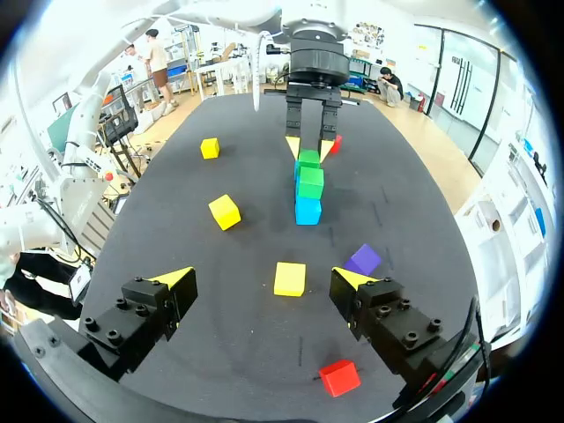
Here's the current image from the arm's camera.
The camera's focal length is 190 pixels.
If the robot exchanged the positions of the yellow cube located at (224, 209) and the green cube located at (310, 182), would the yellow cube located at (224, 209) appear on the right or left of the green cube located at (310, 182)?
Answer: right
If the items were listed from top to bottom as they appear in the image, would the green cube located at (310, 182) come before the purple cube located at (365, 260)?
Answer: yes
